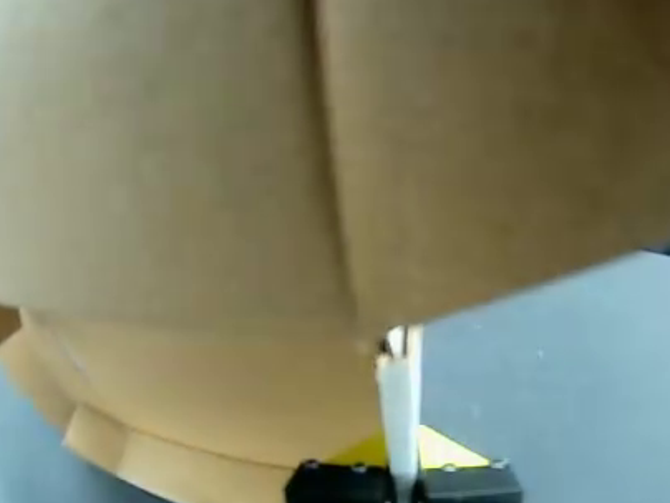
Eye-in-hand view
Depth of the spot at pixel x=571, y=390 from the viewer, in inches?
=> 7.7
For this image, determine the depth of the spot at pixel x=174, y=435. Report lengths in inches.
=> 6.6
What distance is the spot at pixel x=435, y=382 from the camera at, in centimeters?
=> 23.2
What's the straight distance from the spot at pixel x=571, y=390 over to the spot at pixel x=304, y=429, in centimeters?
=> 20.0
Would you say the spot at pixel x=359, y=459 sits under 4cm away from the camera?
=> nope
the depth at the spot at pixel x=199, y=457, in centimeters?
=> 16.5
